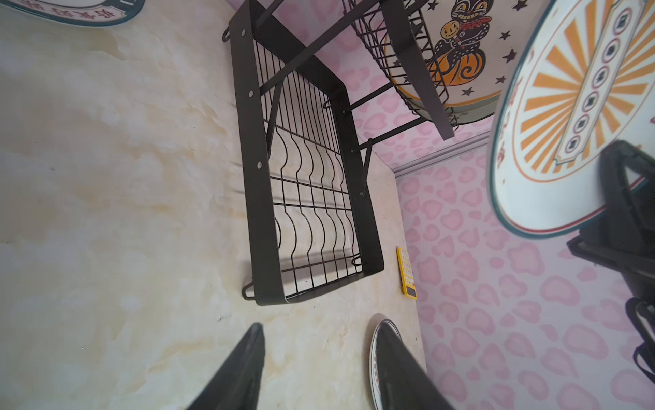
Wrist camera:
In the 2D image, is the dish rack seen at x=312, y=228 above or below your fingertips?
In the 2D image, the dish rack seen at x=312, y=228 is above the fingertips.
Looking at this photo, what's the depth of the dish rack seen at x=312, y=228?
40.7 cm.
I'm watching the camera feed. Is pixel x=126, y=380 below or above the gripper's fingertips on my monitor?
In the image, pixel x=126, y=380 is below the gripper's fingertips.
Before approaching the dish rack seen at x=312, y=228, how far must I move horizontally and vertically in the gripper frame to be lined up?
The gripper should go 0.7 cm to the left and 12.9 cm down.
